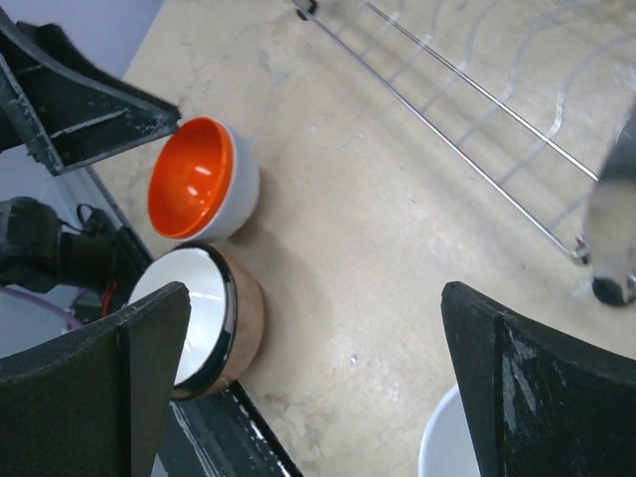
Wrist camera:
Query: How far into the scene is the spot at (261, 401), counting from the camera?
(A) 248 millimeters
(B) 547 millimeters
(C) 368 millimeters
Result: (C)
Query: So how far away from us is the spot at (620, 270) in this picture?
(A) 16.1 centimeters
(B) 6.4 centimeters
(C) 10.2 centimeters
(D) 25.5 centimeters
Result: (A)
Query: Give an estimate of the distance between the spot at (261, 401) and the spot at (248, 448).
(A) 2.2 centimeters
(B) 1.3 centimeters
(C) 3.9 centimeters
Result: (C)
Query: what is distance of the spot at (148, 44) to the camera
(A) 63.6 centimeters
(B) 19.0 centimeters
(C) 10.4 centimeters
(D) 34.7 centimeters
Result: (A)
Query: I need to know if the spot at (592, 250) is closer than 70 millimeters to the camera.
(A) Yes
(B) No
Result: (B)
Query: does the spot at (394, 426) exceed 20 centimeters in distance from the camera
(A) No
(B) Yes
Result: (B)
